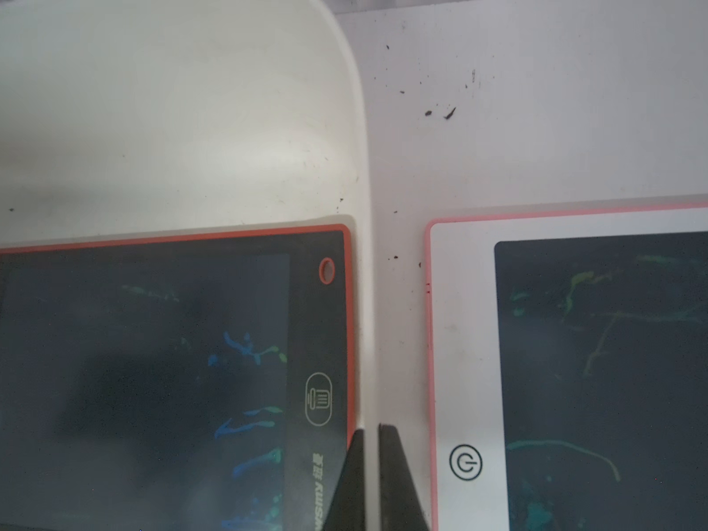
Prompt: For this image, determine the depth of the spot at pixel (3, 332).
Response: That's 13.7 centimetres.

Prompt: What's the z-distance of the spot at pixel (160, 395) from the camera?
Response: Approximately 12.3 centimetres.

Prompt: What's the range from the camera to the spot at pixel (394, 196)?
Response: Somewhere near 14.4 centimetres.

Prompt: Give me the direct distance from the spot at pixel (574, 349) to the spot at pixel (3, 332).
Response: Around 25.6 centimetres, point to point.

